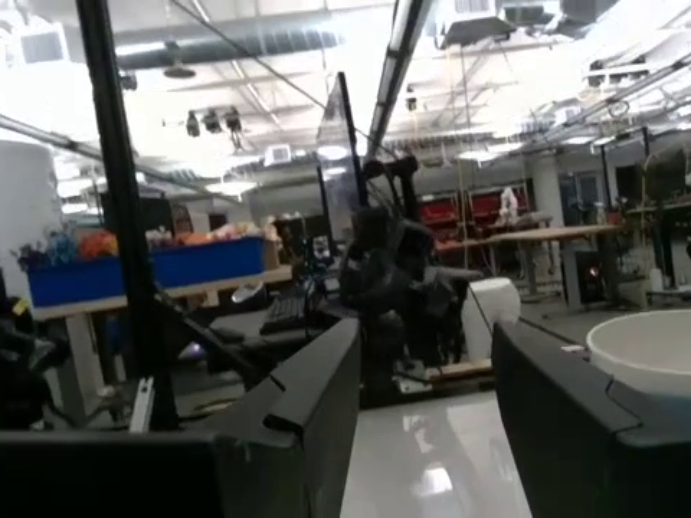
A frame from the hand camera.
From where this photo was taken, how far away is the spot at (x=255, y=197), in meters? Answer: 5.10 m
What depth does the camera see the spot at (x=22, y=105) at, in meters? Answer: 4.46 m
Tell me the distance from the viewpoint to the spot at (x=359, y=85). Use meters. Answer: 4.67 m
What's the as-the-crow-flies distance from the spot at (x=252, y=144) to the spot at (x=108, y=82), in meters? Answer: 4.54 m
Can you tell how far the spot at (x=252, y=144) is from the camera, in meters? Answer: 5.12 m
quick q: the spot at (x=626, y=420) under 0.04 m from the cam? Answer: no
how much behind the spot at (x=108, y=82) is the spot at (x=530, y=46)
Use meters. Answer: 4.17 m
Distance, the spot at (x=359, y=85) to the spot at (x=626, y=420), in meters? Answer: 4.93 m
